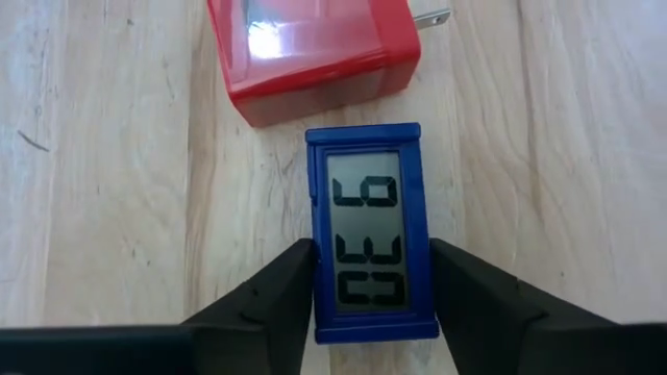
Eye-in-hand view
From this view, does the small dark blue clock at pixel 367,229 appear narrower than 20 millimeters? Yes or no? No.
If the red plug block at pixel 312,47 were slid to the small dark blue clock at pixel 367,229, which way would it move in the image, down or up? Down.
